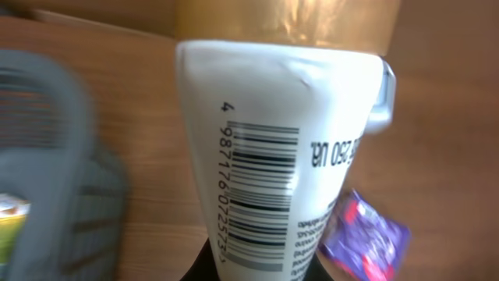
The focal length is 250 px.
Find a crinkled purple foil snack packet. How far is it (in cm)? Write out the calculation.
Pixel: (364, 245)
Edge pixels: (333, 219), (399, 265)
Apparent size = √((399 - 333)² + (265 - 219)²) = 80 px
Physical size ≈ 13.5 cm
Depth = focal length × physical size / apparent size = 250 × 13.5 / 80 = 42.2 cm
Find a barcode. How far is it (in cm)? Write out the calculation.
Pixel: (266, 144)
Edge pixels: (226, 194), (290, 200)
Apparent size = √((290 - 226)² + (200 - 194)²) = 64 px
Physical size ≈ 1.5 cm
Depth = focal length × physical size / apparent size = 250 × 1.5 / 64 = 5.9 cm
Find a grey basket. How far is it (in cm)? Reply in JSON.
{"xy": [61, 172], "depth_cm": 42.2}
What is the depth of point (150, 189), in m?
0.465
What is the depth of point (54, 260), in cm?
39.0
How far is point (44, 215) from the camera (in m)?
0.403
